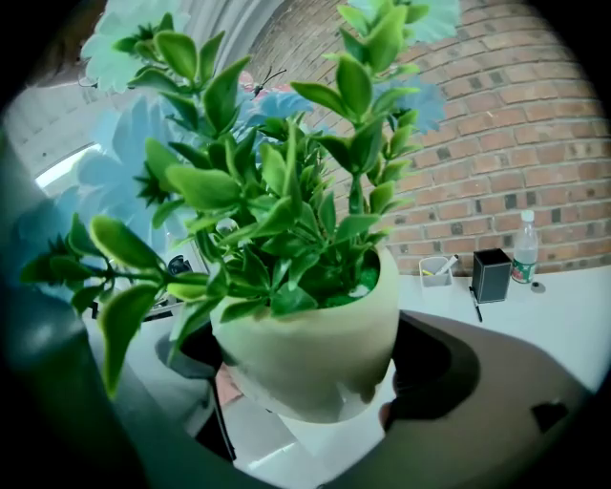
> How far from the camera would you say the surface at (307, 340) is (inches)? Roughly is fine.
around 2in
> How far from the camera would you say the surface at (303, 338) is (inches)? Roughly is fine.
around 2in
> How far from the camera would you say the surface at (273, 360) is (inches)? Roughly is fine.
around 2in
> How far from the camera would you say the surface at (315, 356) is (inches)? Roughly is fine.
around 2in
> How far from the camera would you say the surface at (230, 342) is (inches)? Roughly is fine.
around 2in
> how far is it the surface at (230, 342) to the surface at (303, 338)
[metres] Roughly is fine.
around 0.03m
